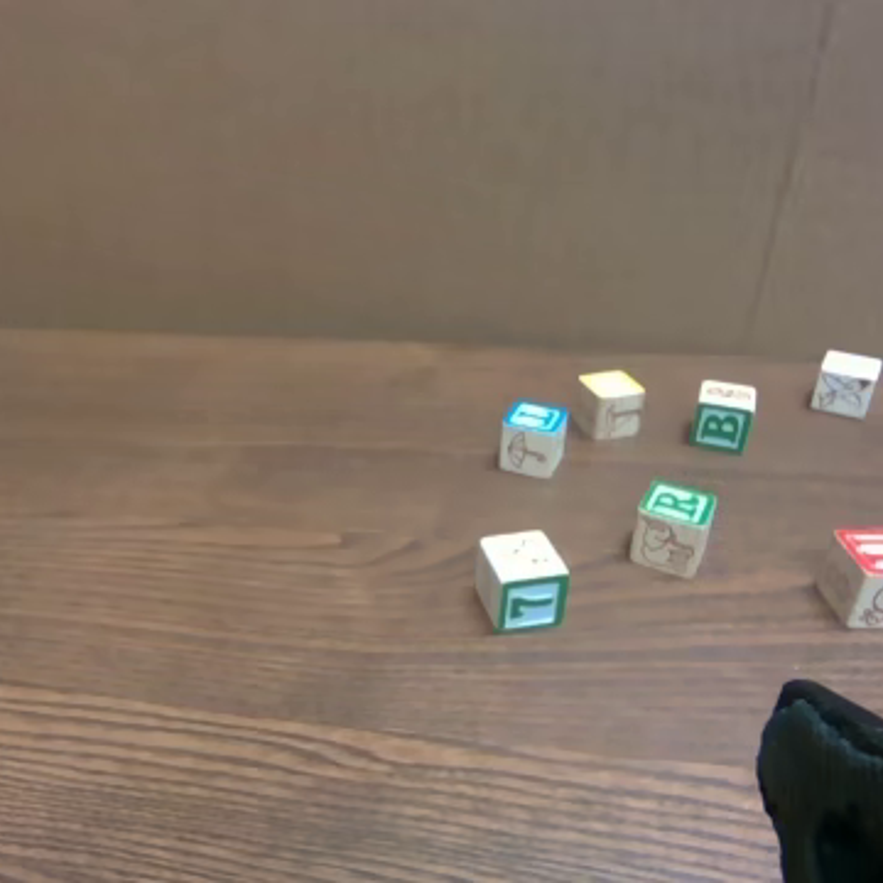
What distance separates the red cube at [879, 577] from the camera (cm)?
32.6 cm
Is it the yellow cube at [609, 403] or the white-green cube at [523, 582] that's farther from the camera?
the yellow cube
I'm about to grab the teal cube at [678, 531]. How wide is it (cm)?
3.1 cm
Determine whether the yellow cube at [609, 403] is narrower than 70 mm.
yes
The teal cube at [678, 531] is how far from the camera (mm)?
362 mm
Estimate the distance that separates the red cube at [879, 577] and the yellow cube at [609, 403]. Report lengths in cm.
17.8 cm
